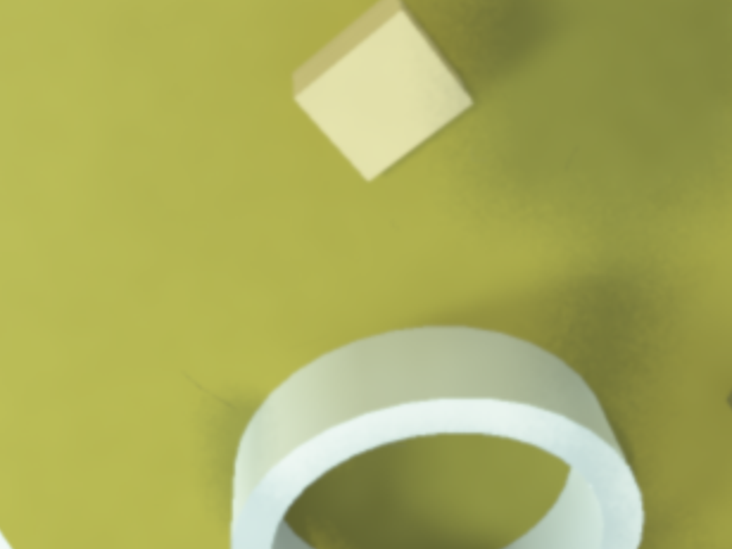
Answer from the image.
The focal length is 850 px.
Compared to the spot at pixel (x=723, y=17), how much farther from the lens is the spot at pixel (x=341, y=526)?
About 2.6 in.
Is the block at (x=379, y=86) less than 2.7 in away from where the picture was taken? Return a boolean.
False
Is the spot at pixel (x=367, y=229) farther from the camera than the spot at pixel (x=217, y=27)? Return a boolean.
True
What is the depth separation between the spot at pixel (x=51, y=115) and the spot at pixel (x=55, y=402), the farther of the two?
About 1.4 in.
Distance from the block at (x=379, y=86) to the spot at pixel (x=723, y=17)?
About 2.5 in.
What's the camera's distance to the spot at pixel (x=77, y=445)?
About 7.8 in.
